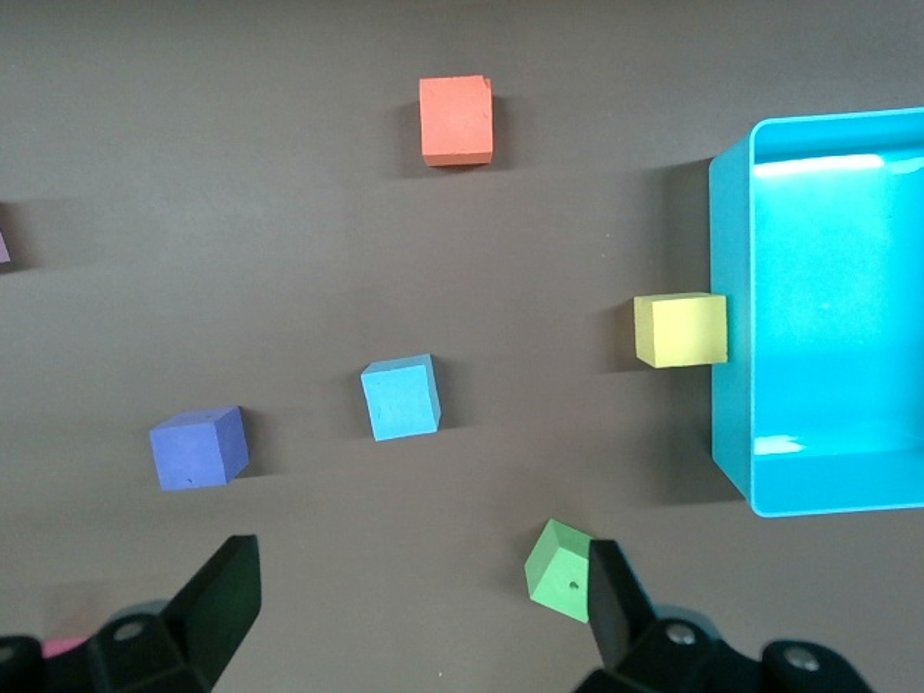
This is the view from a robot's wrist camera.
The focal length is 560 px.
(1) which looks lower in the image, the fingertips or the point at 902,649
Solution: the point at 902,649
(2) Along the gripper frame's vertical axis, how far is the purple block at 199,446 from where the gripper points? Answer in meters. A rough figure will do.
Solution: 0.07 meters down
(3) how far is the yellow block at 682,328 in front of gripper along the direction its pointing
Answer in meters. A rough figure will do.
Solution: 0.32 meters
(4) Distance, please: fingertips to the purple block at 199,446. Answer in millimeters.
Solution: 415 millimeters
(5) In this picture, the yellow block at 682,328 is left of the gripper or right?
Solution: right
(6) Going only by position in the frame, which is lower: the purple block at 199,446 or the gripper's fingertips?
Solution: the gripper's fingertips
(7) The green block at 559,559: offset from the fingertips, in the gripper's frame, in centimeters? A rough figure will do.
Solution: 10 centimeters right / 18 centimeters down / 34 centimeters forward
